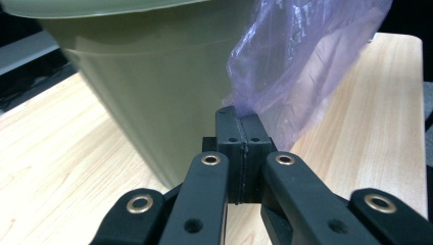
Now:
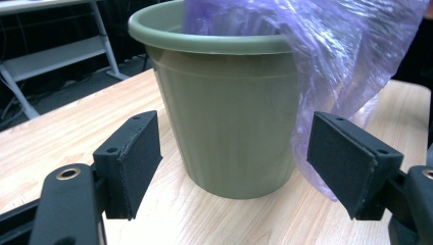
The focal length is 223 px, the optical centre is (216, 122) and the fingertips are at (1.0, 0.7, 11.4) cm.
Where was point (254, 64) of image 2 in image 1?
[185, 27]
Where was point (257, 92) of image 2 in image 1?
[199, 69]
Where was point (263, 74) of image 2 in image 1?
[201, 39]
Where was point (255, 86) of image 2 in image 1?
[192, 60]
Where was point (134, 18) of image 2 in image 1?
out of view
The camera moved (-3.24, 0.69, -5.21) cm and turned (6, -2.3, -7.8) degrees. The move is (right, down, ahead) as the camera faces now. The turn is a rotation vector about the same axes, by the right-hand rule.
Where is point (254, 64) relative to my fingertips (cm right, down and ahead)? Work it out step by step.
In image 1: (185, 27)
Lens distortion: small
With the camera's turn undone = (185, 27) rotated by (-6, 2.3, 7.8) degrees = (206, 51)
Parallax in x = 206 - 254 = -48 px
Pixels from centre = 206 - 216 = -10 px
Depth = (focal length * move right - pixels from centre * move ahead) / parallax = (223 * (-3.24) - (-10) * (-5.21)) / (-48) = (-722.52 - 52.1) / (-48) = -774.62 / (-48) = 16.1 cm
Right of the camera = (x - centre x) * depth / focal length = (254 - 216) * 16.1 / 223 = 2.7 cm
Down from the camera = (y - centre y) * depth / focal length = (64 - 122) * 16.1 / 223 = -4.2 cm
From the fingertips = (right, down, depth) - fingertips = (2.7, -4.2, 16.1) - (1.0, 0.7, 11.4) = (1.7, -4.9, 4.7) cm
Between the fingers? no
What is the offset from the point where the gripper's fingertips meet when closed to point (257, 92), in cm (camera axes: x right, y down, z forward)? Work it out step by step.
In image 1: (199, 69)
Lens distortion: small
With the camera's turn undone = (199, 69) rotated by (-6, 2.3, 7.8) degrees = (214, 92)
Parallax in x = 214 - 257 = -43 px
Pixels from centre = 214 - 216 = -2 px
Depth = (focal length * move right - pixels from centre * move ahead) / parallax = (223 * (-3.24) - (-2) * (-5.21)) / (-43) = (-722.52 - 10.42) / (-43) = -732.94 / (-43) = 17.0 cm
Right of the camera = (x - centre x) * depth / focal length = (257 - 216) * 17.0 / 223 = 3.1 cm
Down from the camera = (y - centre y) * depth / focal length = (92 - 122) * 17.0 / 223 = -2.3 cm
From the fingertips = (right, down, depth) - fingertips = (3.1, -2.3, 17.0) - (1.0, 0.7, 11.4) = (2.1, -3.0, 5.6) cm
Between the fingers? no
